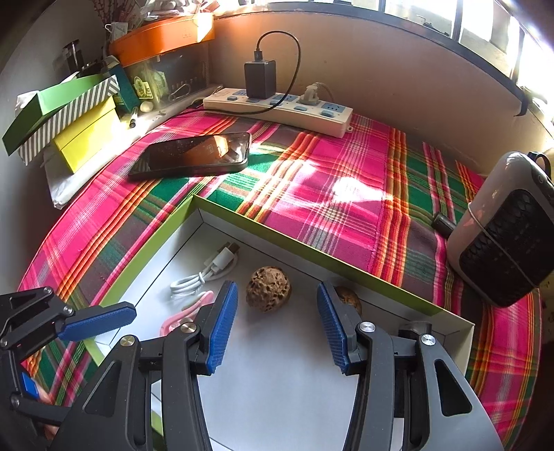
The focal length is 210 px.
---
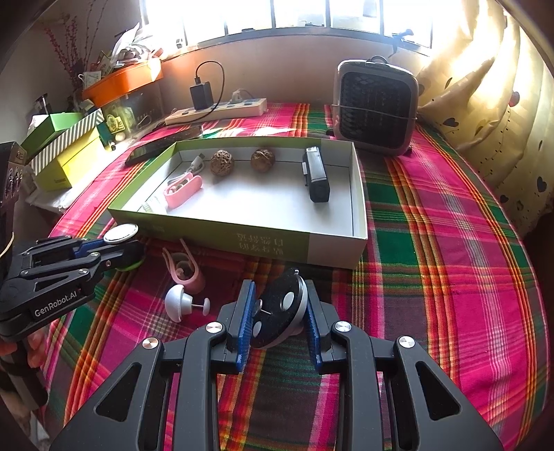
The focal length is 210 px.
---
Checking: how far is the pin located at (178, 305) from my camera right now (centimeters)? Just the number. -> 11.9
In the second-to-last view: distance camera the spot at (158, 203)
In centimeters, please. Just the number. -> 20.0
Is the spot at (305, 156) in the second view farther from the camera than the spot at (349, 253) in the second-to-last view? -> yep
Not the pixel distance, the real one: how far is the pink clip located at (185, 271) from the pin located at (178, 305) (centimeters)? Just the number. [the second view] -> 4.0
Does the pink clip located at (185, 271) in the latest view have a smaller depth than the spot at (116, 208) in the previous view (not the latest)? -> yep
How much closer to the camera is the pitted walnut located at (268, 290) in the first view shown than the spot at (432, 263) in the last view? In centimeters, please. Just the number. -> 2.2
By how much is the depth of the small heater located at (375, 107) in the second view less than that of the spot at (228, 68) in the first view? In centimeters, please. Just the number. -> 18.6
